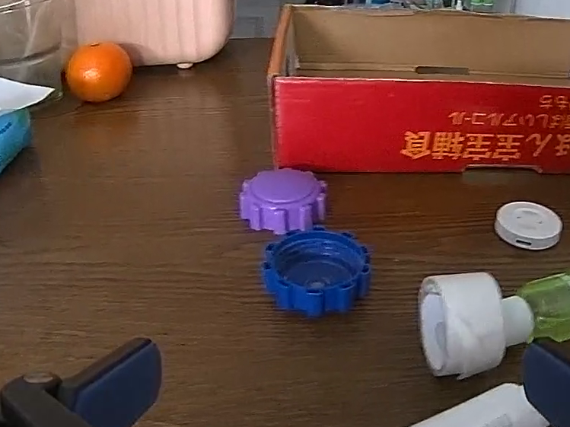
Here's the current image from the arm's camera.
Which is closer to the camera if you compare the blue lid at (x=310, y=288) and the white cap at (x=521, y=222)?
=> The blue lid.
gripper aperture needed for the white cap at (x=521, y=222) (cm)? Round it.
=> 4 centimetres.
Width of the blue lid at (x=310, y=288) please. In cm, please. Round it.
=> 5 centimetres.
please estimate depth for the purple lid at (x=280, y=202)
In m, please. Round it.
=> 0.33 metres.
